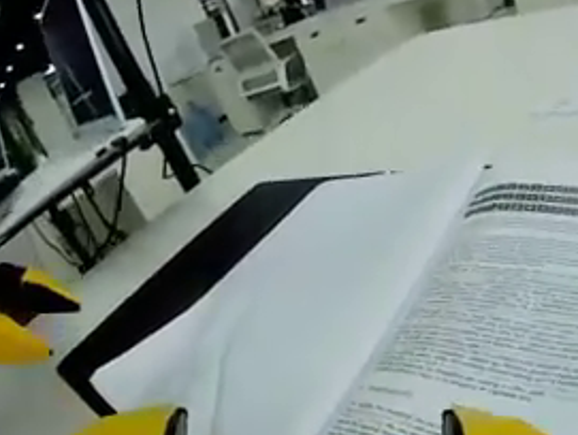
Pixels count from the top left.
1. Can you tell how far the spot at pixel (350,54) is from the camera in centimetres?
262.8 centimetres
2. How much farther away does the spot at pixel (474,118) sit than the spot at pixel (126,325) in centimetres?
7.1 centimetres
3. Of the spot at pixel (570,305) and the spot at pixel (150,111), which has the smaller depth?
The spot at pixel (570,305)
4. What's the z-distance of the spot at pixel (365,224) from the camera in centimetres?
34.9 centimetres
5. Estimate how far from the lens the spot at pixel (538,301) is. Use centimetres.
20.0 centimetres
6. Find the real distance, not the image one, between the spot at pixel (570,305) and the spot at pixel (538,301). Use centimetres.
1.8 centimetres
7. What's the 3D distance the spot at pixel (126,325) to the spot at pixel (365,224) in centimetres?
23.0 centimetres
